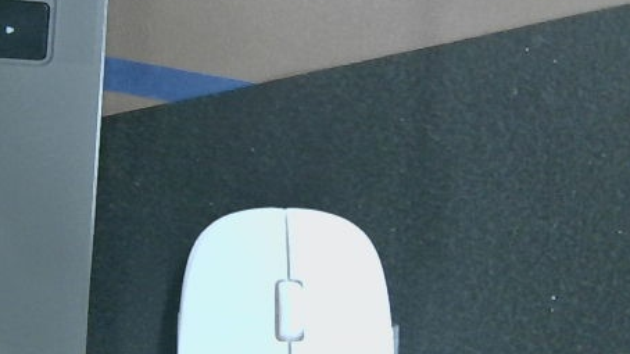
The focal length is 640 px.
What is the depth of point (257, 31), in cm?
19.8
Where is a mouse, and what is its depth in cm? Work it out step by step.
Pixel: (289, 346)
Endpoints: (178, 337), (396, 337)
Span in the image = 396 - 178 = 218 px
Physical span ~ 5.9 cm
Distance from the camera = focal length * physical span / span in the image = 640 * 5.9 / 218 = 17.3 cm
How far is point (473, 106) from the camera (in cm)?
20.4
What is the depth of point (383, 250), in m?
0.20
